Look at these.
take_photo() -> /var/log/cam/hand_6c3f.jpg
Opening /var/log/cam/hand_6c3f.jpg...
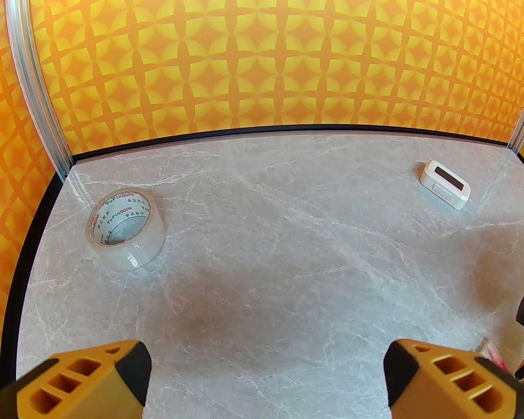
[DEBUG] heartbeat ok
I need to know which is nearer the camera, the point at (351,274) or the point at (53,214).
the point at (351,274)
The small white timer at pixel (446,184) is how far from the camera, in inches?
13.6 inches
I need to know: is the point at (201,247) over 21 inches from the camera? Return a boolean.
false
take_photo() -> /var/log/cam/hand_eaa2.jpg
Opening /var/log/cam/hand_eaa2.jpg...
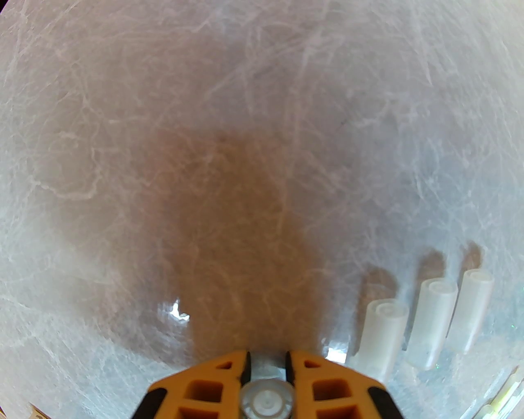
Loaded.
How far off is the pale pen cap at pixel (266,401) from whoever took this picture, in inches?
2.4 inches
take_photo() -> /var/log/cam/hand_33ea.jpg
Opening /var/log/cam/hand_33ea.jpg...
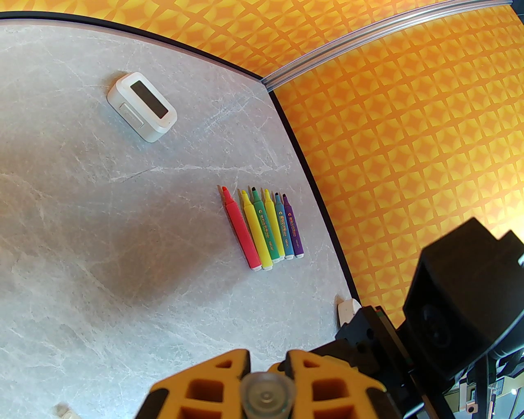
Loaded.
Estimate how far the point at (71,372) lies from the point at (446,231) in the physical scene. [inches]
31.8 inches
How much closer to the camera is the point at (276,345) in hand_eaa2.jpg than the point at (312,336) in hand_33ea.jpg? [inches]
14.4 inches
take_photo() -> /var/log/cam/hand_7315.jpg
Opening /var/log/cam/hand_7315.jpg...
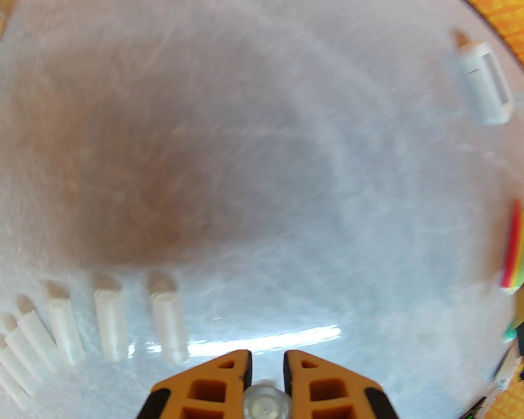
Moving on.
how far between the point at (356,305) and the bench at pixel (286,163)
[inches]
3.9 inches
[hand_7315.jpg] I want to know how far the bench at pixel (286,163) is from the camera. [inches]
5.4 inches
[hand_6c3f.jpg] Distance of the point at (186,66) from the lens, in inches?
14.6 inches
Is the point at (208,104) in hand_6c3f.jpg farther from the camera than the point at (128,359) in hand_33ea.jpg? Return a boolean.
true
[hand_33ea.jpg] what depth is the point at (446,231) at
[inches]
24.3 inches
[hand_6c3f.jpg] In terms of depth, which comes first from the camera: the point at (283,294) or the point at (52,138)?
the point at (283,294)
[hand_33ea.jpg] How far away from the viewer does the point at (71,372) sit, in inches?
5.6 inches
